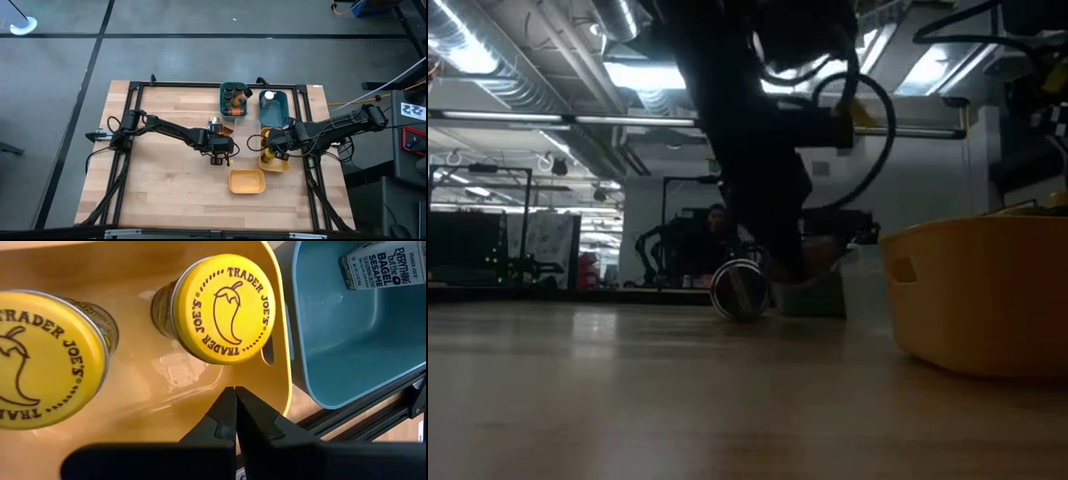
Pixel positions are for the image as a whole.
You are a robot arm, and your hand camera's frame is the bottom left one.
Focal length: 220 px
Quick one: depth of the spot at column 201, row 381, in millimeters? Approximately 218 millimeters.
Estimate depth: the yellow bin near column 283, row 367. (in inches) 6.2 inches.
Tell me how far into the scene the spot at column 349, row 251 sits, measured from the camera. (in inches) The spot at column 349, row 251 sits about 9.3 inches away.
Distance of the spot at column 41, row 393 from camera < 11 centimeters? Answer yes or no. Yes
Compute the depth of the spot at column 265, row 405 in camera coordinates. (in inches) Close to 3.2 inches.
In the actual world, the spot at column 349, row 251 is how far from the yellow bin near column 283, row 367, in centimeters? Close to 17.9 centimeters.
